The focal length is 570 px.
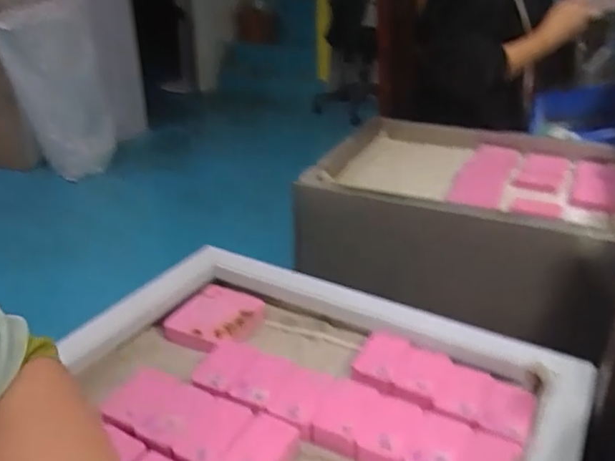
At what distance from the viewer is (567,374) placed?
563 millimetres

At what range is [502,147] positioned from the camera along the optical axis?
1.04 meters

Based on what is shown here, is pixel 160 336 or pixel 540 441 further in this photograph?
pixel 160 336

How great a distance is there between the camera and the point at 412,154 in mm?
1109

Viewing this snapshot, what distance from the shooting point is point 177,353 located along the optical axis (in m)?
0.65

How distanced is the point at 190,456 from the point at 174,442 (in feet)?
0.07

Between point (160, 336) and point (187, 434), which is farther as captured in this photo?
point (160, 336)

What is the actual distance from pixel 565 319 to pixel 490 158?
329mm

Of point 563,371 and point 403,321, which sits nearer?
point 563,371

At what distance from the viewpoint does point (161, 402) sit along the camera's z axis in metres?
0.55

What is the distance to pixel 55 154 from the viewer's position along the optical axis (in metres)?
2.45

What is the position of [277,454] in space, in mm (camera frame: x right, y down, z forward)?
(-27, 199, 504)

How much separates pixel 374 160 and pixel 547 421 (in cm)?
61.4

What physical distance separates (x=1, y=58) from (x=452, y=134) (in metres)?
1.95

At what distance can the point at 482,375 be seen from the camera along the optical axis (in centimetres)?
59.0

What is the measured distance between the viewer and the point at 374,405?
1.810 feet

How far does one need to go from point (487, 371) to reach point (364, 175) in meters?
0.51

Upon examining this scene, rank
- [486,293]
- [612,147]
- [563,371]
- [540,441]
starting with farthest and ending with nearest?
[612,147]
[486,293]
[563,371]
[540,441]

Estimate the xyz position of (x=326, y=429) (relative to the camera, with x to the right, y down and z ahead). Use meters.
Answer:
(0.018, 0.187, 0.533)

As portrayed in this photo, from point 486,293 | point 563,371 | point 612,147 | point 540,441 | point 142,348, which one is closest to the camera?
point 540,441

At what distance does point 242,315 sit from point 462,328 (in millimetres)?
258

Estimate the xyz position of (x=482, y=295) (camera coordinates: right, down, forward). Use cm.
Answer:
(27.3, 10.2, 88.5)

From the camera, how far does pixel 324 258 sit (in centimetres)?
94.7
